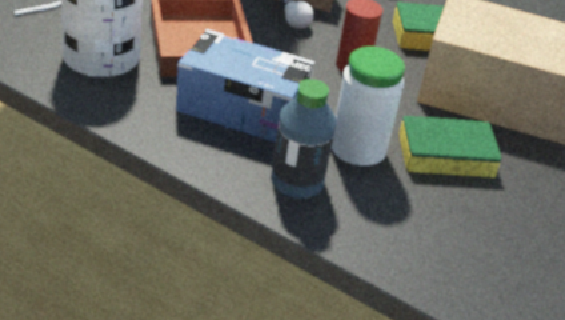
What's the camera depth reading for the cylinder seen at <357, 30>? The camera is 1.038 m from the cylinder seen at <357, 30>.
Estimate the true distance between the spot at <508, 64> and the sponge seen at <449, 147>. They're about 0.125 m apart.
Compare the depth of the spot at <336, 4> and the spot at <225, 84>; which is closer to the camera? The spot at <225, 84> is closest.
